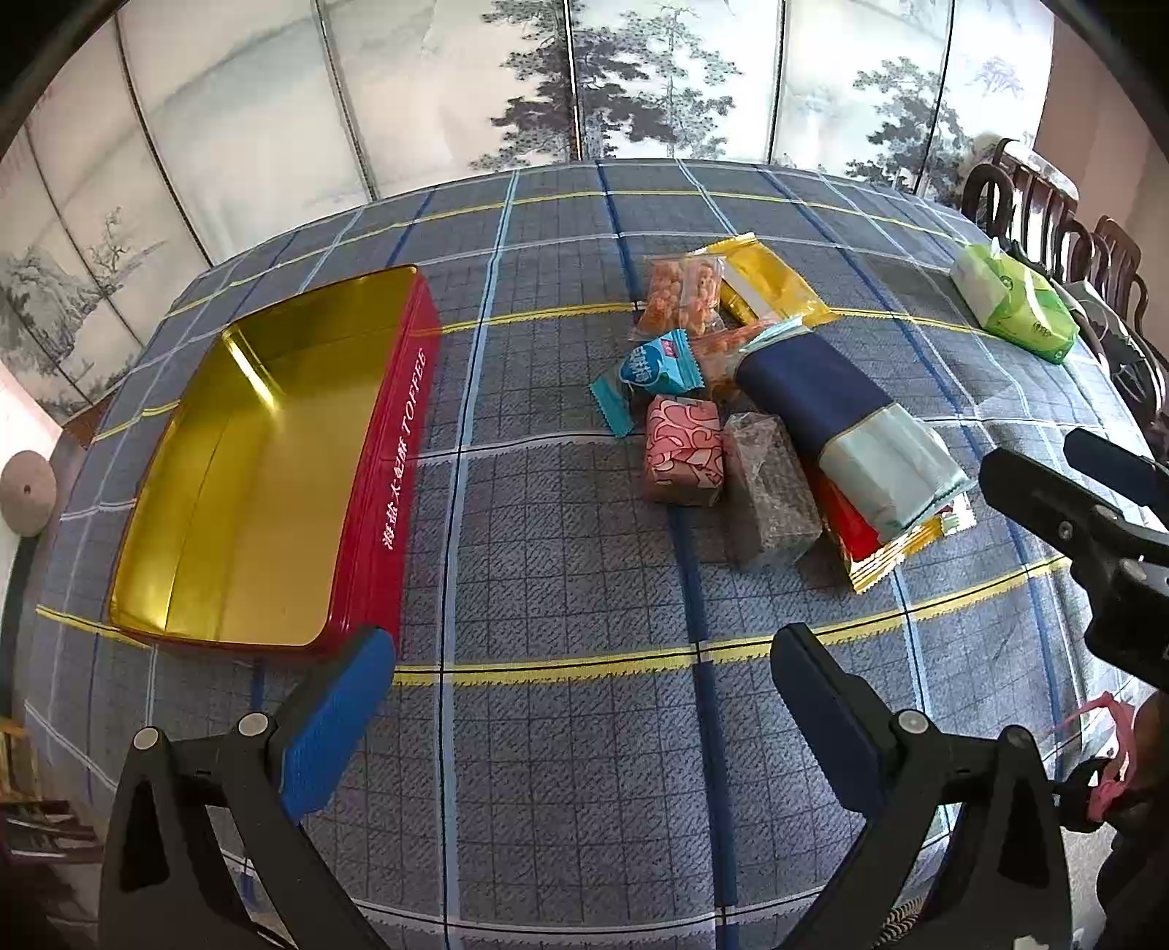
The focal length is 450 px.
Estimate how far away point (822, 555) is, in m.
0.179
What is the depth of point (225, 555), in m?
0.201
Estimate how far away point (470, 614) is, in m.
0.178
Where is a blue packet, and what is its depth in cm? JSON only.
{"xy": [659, 367], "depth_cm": 20.1}
